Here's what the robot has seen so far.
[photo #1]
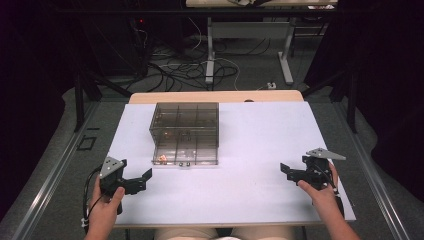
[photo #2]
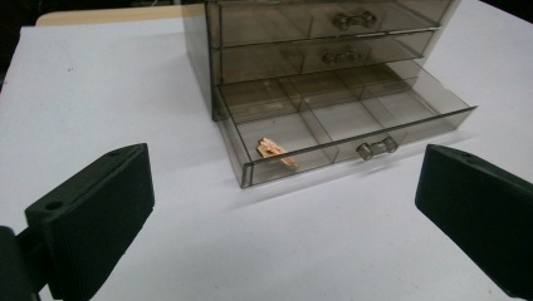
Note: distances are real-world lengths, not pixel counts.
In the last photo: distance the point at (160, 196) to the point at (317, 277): 11.8 cm.
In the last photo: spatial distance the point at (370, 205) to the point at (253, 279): 10.1 cm.
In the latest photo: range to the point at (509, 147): 26.2 cm.
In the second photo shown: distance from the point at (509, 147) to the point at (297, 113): 20.9 cm.
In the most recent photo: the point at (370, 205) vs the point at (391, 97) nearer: The point at (370, 205).
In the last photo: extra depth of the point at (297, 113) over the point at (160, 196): 7.0 cm.
